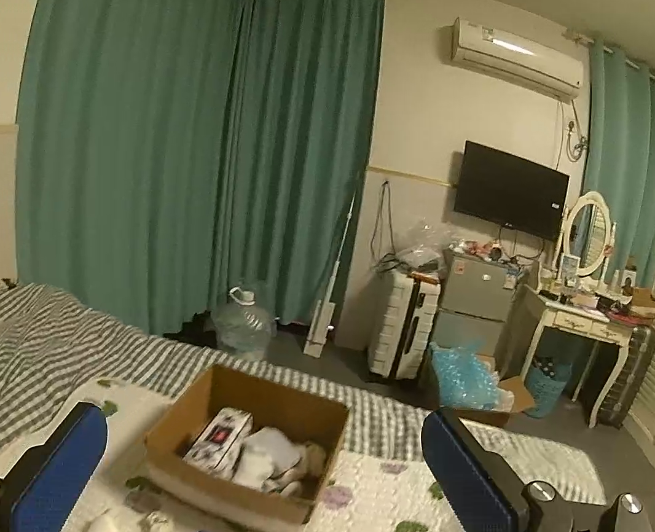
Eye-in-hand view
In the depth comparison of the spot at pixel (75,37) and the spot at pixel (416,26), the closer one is the spot at pixel (75,37).
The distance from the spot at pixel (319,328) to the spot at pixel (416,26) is 1.95 m.
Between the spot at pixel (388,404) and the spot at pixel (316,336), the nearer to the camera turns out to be the spot at pixel (388,404).
